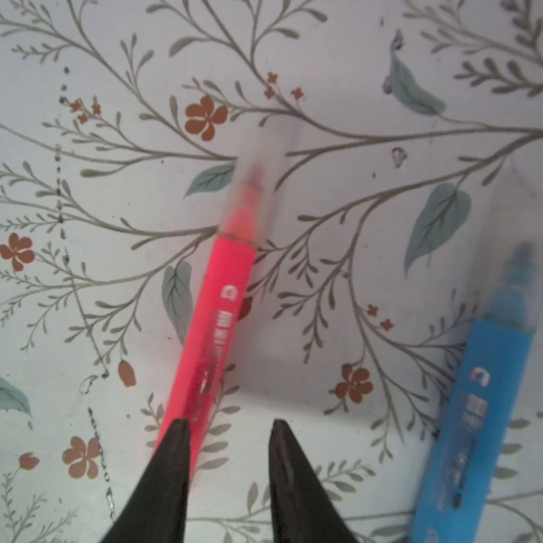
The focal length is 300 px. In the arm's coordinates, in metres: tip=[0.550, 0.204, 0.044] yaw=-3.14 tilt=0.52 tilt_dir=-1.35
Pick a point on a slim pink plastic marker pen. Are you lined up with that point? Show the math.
Slim pink plastic marker pen: pixel (223, 300)
Going straight down, the gripper lands at: (232, 409)
Offset right in the picture: about -0.003 m
Offset up in the picture: about 0.039 m
Picture right, in the arm's axes = (cos(yaw), sin(yaw)) = (cos(-3.14), sin(-3.14)) = (-1.000, -0.002)
Picture up, in the arm's axes = (-sin(yaw), cos(yaw)) = (0.002, -1.000)
Move = offset right * picture right + offset up * picture up = -0.003 * (-1.000, -0.002) + 0.039 * (0.002, -1.000) = (0.003, -0.039) m
Goal = tip + move = (0.550, 0.204) + (0.003, -0.039) = (0.553, 0.165) m
Distance to move = sqrt(0.003^2 + (-0.039)^2) = 0.039 m
Lined up (within 0.02 m)? 0.039 >= 0.02, so no
